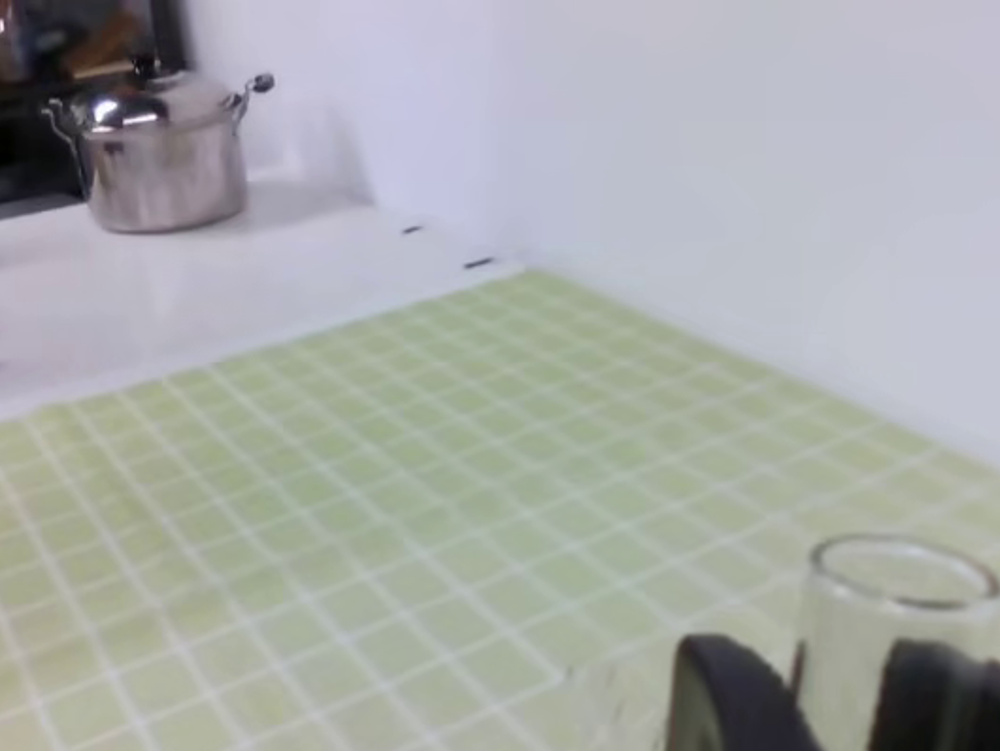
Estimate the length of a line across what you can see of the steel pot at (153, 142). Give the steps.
Physical span ≈ 19.0 cm
Edge pixels: (159, 76), (159, 231)
Apparent span = 231 - 76 = 155 px
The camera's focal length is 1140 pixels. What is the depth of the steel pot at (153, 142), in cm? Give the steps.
Distance from the camera = focal length * physical span / apparent span = 1140 * 19.0 / 155 = 139.7 cm
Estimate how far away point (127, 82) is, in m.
1.43
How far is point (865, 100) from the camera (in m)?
0.75
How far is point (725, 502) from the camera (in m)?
0.73
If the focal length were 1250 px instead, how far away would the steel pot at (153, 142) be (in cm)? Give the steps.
Distance from the camera = focal length * physical span / apparent span = 1250 * 19.0 / 155 = 153.2 cm
